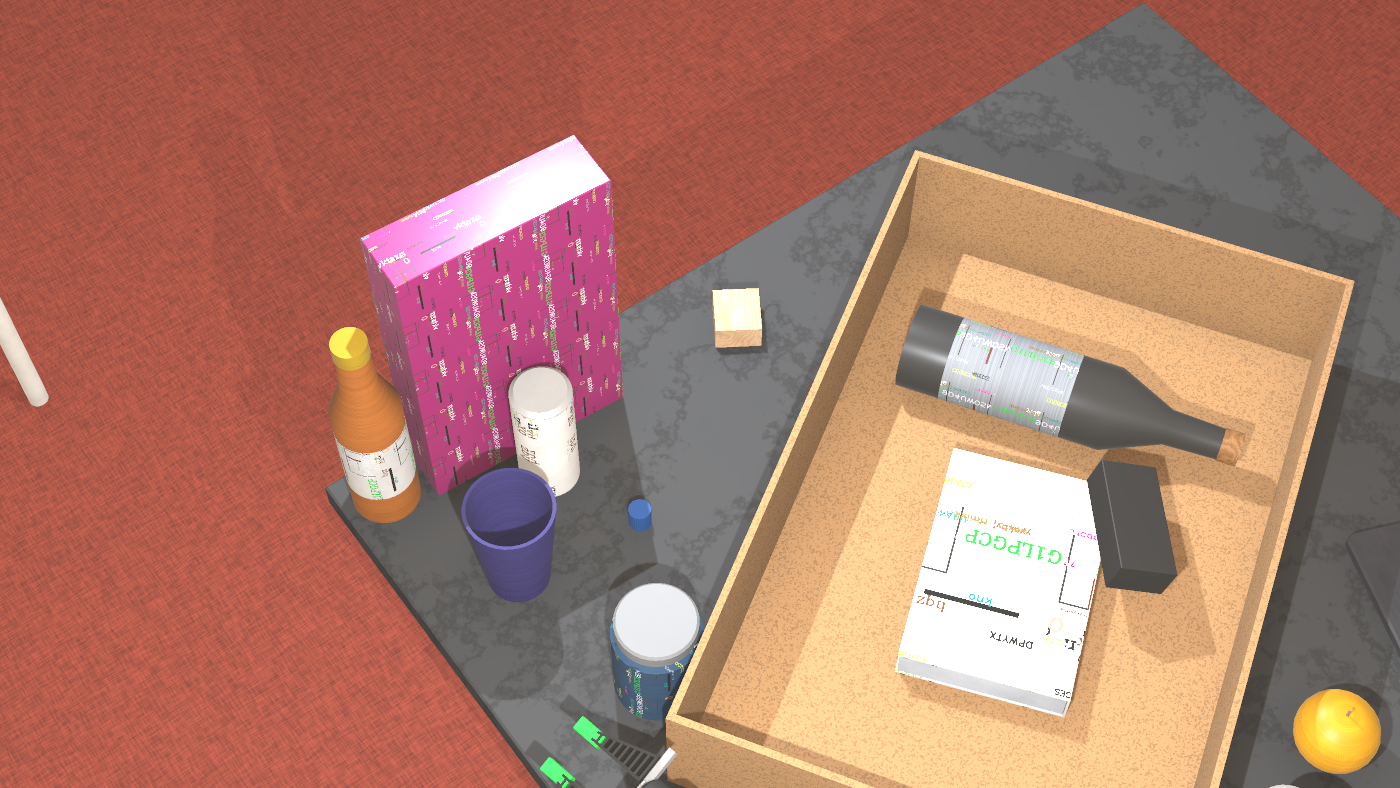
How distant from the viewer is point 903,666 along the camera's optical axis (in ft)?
5.399

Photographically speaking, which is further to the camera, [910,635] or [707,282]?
[707,282]

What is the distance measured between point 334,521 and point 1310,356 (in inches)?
57.68

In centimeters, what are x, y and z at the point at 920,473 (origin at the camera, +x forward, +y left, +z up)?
(176.0, -19.4, -7.0)

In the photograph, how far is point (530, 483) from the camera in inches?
64.57

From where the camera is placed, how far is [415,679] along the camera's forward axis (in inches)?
105.05

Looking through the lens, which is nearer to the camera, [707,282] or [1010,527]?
[1010,527]

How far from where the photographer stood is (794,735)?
162.3 centimetres

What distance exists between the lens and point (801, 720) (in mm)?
1630

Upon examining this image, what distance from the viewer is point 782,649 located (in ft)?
5.463

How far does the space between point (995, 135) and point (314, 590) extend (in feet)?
4.063

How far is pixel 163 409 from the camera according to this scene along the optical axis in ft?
9.528

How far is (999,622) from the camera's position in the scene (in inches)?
64.76

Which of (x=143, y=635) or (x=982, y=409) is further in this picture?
(x=143, y=635)

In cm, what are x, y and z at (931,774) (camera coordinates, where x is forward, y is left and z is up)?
(160.4, -18.6, -30.5)

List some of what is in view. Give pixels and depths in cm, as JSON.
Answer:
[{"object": "bottle", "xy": [371, 433], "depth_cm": 161.8}, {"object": "box", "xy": [498, 304], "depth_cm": 158.7}]

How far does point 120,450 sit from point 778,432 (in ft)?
4.614

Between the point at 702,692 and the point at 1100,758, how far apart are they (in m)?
0.327
